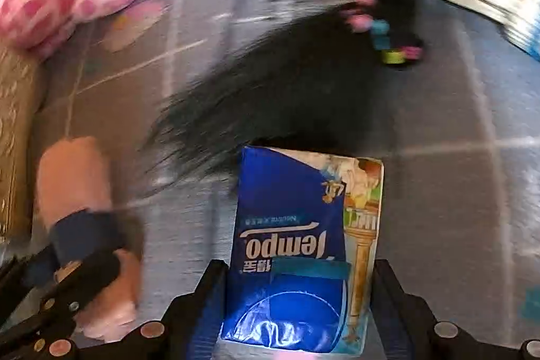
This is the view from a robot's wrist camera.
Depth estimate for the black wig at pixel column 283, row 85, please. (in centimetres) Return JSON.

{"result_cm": 14.8}

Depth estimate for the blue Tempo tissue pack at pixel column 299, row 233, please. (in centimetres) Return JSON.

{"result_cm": 11.0}

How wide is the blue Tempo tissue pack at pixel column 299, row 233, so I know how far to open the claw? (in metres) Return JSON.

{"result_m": 0.050}

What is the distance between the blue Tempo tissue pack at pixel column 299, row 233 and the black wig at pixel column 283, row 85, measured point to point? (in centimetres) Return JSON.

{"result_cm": 7.3}

